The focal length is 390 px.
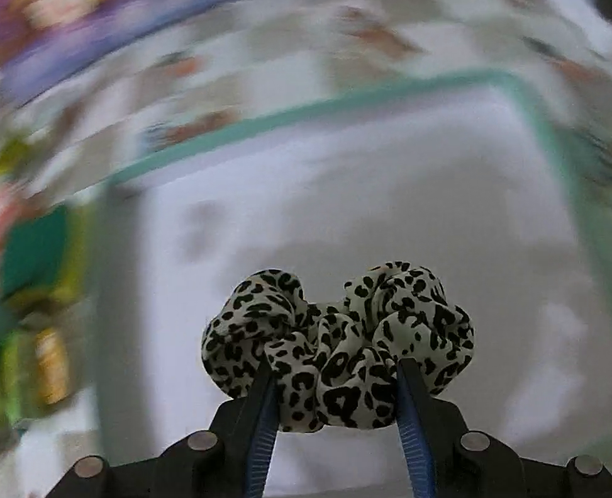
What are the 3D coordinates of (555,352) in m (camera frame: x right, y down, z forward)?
(0.132, 0.054, 0.169)

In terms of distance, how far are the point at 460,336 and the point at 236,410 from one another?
7.7 cm

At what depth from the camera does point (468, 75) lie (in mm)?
219

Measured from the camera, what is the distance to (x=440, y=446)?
0.244 feet

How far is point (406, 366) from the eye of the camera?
108 millimetres

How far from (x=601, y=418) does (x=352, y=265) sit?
0.551 feet

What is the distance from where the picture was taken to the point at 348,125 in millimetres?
249

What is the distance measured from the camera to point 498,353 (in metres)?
0.177

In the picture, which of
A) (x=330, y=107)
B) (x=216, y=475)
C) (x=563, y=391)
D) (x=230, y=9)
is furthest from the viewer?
(x=230, y=9)

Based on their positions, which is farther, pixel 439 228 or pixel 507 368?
pixel 439 228

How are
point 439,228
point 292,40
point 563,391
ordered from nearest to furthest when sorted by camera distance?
point 563,391 → point 439,228 → point 292,40

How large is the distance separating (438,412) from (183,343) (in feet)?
0.559

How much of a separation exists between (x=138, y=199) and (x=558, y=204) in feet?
0.940

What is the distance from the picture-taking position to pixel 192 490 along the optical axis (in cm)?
6.1

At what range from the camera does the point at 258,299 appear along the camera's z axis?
0.125 meters

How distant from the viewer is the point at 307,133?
0.251 meters

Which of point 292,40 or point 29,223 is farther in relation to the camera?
point 292,40

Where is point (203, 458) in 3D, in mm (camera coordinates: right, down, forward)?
(-22, 43, 70)

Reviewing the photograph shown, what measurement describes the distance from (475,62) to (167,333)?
0.295 meters

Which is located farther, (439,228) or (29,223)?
(29,223)

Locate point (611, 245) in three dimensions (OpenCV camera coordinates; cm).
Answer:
(18.7, -0.4, 18.4)

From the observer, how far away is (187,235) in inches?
9.75

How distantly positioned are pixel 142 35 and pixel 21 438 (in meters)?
0.438
